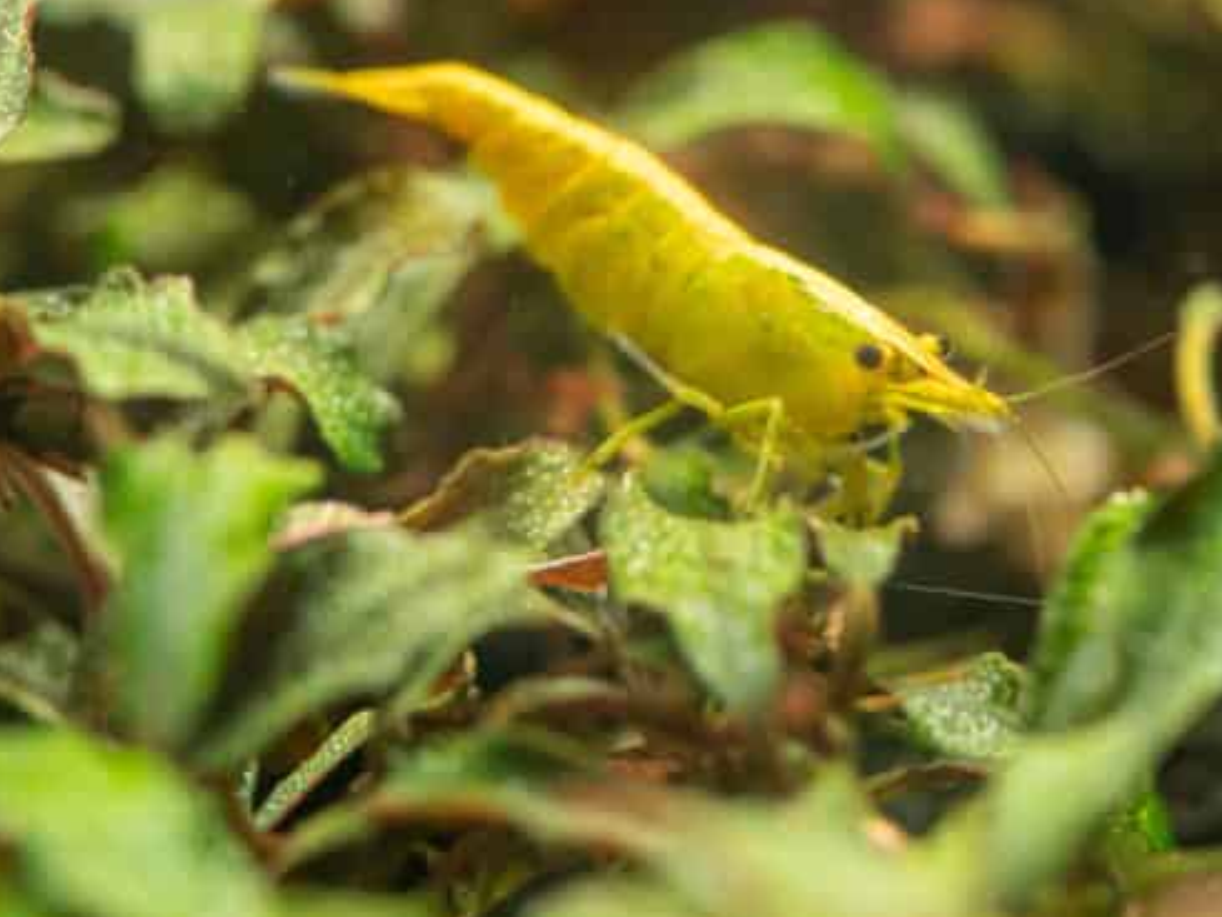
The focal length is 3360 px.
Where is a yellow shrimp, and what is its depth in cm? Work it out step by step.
Position in the image: (683, 278)
Edge pixels: (283, 73), (990, 421)
Apparent span = √((990 - 283)² + (421 - 73)²) = 788 px
True span ≈ 2.8 cm
Distance from the camera = focal length × true span / apparent span = 3360 × 2.8 / 788 = 11.9 cm
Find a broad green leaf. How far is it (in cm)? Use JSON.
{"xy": [1165, 633], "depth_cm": 9.0}
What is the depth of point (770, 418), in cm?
11.5
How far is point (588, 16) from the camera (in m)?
0.157
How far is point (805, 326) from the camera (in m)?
0.117
